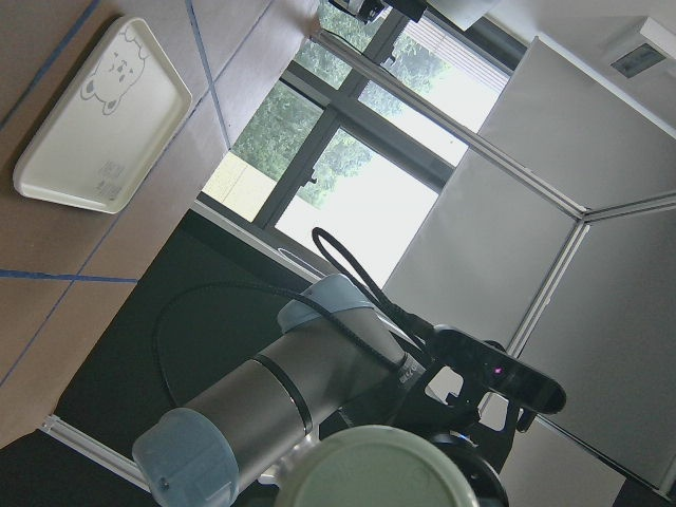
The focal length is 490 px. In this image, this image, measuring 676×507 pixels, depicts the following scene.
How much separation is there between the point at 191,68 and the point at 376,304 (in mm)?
532

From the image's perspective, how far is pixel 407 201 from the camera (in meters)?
2.788

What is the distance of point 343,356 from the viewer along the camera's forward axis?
381 millimetres

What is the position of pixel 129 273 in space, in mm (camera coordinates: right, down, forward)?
(-460, 37, 1081)

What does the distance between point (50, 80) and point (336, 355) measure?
1.203 ft

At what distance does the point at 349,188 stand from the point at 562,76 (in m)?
1.315

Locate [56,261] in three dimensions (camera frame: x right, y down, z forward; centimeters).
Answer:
(-40.1, 0.7, 69.8)

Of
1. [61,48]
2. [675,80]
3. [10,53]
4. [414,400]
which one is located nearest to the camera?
[414,400]

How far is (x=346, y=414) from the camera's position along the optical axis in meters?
0.388

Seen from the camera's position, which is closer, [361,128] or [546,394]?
[546,394]

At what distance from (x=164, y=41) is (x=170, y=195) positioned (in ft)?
1.507

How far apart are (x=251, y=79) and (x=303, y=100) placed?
5.816 ft

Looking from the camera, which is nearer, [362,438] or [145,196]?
[362,438]

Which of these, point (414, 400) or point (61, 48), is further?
point (61, 48)

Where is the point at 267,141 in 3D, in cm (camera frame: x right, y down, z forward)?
(-39.6, -64.5, 274.8)

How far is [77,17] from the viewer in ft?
1.434

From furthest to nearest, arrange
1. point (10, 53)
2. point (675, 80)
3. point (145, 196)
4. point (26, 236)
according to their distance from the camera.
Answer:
point (675, 80)
point (145, 196)
point (26, 236)
point (10, 53)

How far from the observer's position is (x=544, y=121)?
2.665m

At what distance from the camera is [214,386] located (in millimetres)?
354

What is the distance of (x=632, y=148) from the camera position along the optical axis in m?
2.697

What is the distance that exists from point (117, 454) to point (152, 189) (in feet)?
2.252

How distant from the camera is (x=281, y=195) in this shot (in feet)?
8.920

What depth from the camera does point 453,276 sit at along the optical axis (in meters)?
2.565
